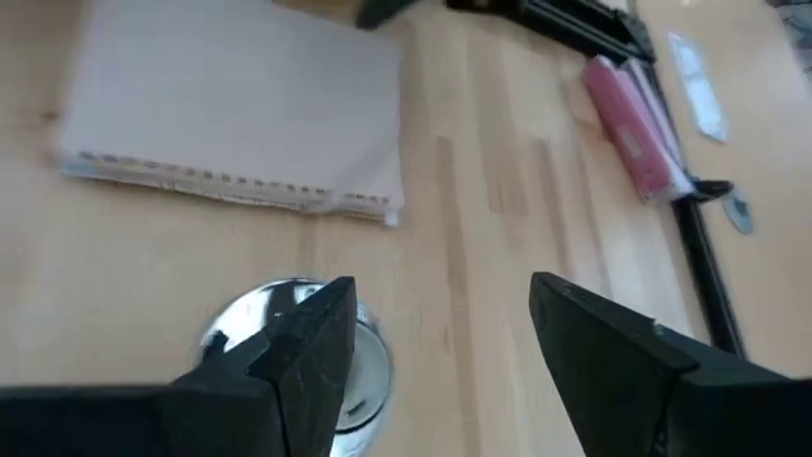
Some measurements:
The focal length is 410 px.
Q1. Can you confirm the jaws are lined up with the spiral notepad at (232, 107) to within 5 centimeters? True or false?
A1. False.

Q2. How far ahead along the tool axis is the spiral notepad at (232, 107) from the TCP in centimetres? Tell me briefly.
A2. Approximately 16.0 centimeters.

